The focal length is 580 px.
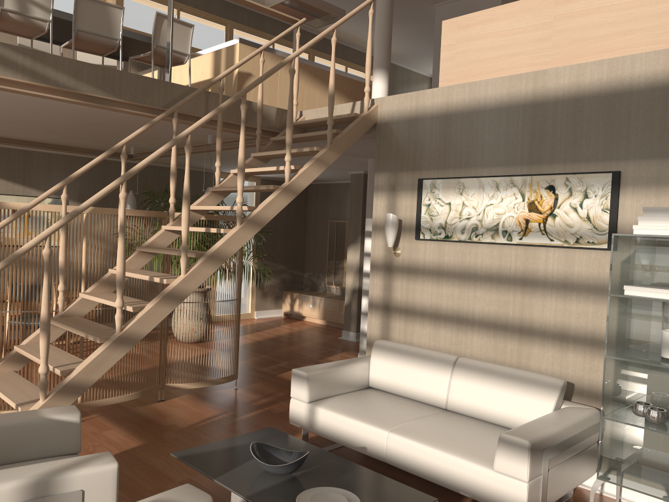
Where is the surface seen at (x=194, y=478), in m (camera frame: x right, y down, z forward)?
(-0.86, 1.39, 3.54)

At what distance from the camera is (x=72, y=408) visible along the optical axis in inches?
117

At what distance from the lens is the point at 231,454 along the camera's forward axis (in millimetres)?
3166

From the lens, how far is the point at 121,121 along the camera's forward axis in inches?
213

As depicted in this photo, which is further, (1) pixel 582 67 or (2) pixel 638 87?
(1) pixel 582 67

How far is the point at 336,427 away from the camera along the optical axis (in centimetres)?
371

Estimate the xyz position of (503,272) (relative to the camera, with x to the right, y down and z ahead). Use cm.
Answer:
(120, 15, 411)

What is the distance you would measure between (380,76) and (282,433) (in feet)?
14.7

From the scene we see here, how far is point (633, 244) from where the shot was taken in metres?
3.20

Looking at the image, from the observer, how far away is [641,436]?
10.5 ft

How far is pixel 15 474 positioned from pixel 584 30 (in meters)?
4.10

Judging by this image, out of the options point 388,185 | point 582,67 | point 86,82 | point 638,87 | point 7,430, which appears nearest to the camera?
point 7,430

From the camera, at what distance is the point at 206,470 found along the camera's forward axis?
2.95 metres

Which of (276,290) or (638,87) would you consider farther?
(276,290)

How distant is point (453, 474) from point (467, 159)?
2.28m

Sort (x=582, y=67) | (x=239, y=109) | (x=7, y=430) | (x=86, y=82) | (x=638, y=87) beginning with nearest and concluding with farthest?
1. (x=7, y=430)
2. (x=638, y=87)
3. (x=582, y=67)
4. (x=86, y=82)
5. (x=239, y=109)

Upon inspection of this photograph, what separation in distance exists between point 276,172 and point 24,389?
239 cm

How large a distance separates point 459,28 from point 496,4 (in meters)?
4.19

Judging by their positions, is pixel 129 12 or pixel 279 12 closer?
pixel 279 12

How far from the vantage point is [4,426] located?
107 inches

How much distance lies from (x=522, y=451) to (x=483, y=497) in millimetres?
356

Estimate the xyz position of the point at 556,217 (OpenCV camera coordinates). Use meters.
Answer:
(1.47, -0.22, 3.83)

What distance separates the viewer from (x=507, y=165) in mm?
4099
